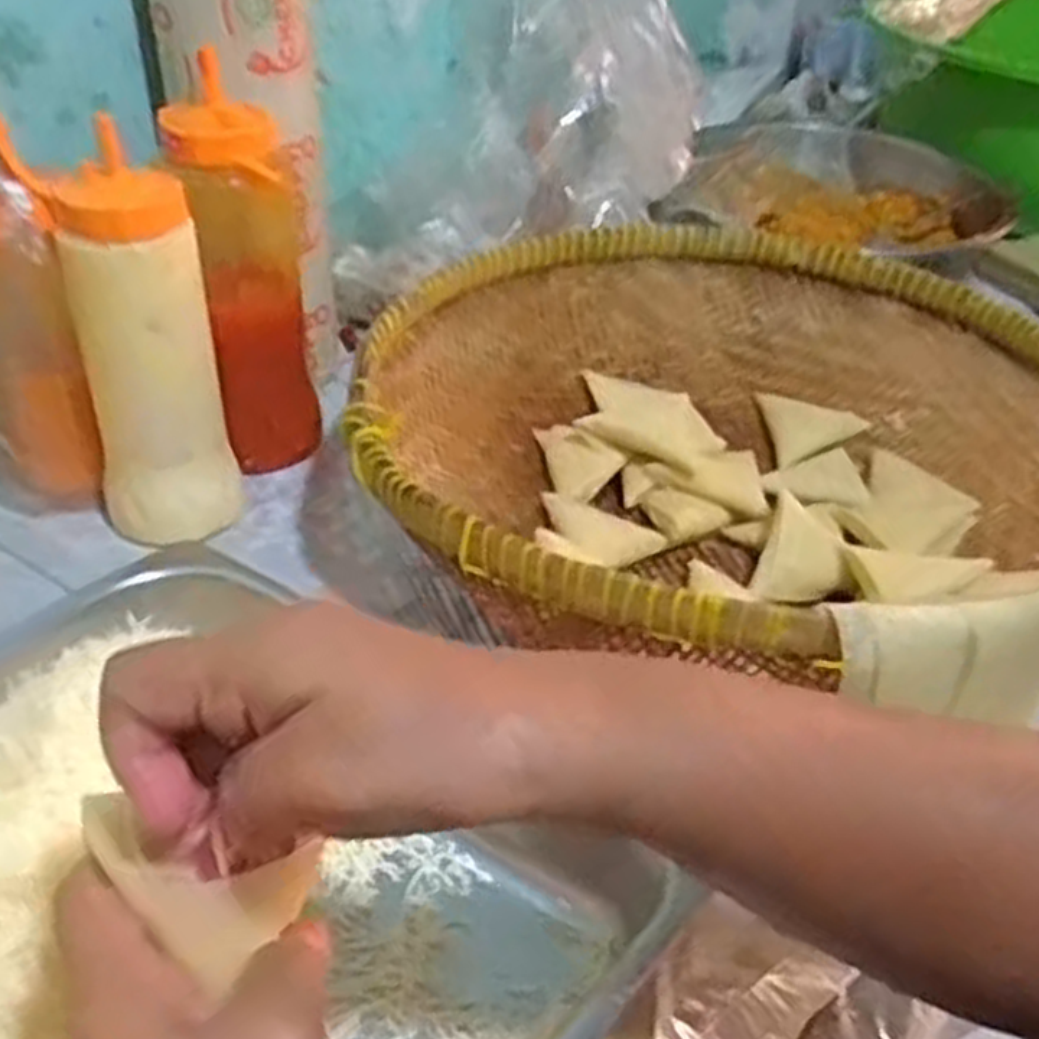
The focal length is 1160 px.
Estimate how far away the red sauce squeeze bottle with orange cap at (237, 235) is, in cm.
67.2
